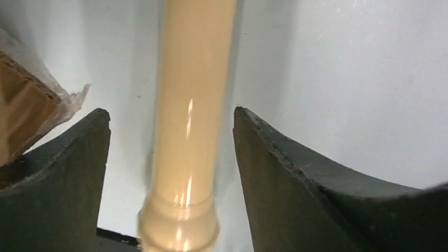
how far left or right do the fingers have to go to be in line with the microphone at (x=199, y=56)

Right: 12 mm

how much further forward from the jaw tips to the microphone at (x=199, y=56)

19 mm

